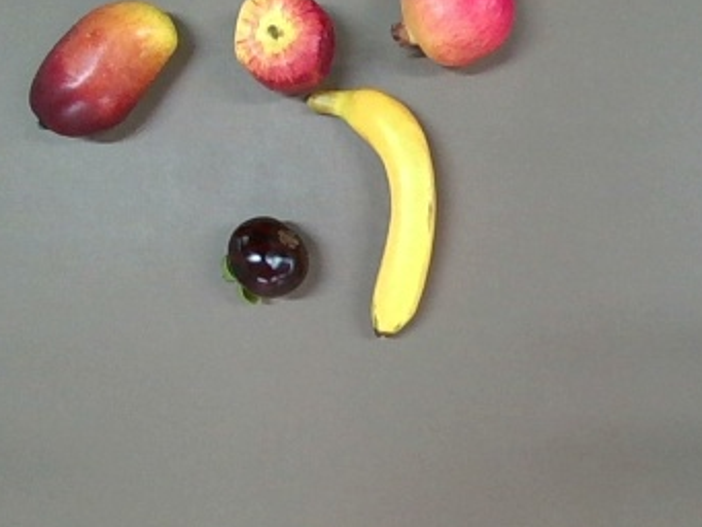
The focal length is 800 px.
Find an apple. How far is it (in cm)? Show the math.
Position in the image: (285, 29)
Endpoints: (235, 40), (334, 40)
Apparent span = 334 - 235 = 99 px
Actual span ≈ 6.7 cm
Distance = focal length · actual span / apparent span = 800 · 6.7 / 99 = 54.1 cm
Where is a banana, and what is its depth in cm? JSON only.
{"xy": [377, 116], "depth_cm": 58.2}
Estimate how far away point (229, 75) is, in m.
0.612
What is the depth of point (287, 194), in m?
0.625
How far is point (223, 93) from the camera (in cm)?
61.4
